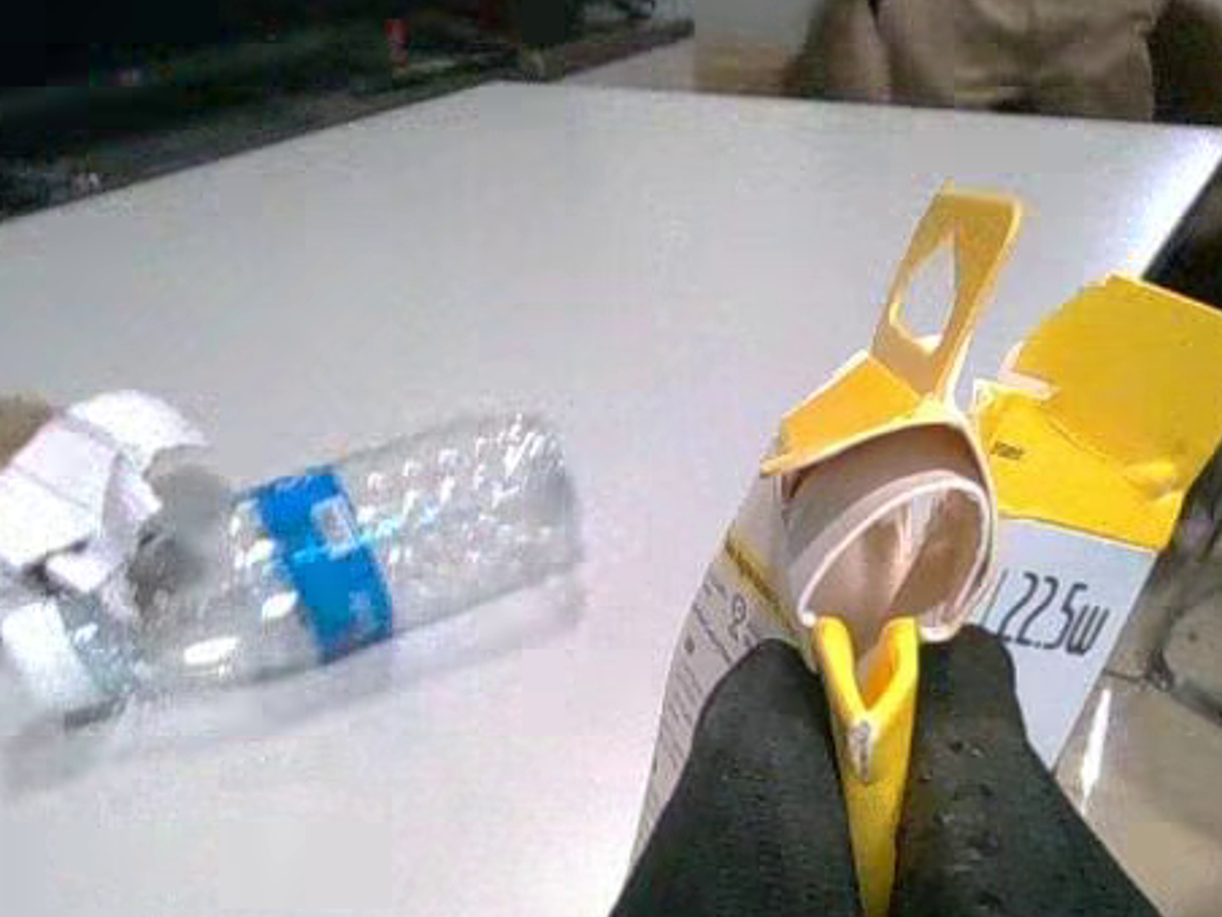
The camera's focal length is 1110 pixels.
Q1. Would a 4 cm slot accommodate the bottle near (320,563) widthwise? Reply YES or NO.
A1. NO

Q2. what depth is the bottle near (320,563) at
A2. about 0.307 m

